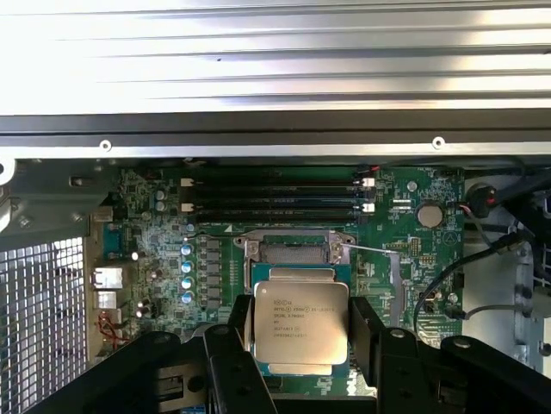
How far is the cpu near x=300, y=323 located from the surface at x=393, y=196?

7.2 inches.

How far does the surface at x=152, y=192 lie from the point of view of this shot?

11.7 inches.

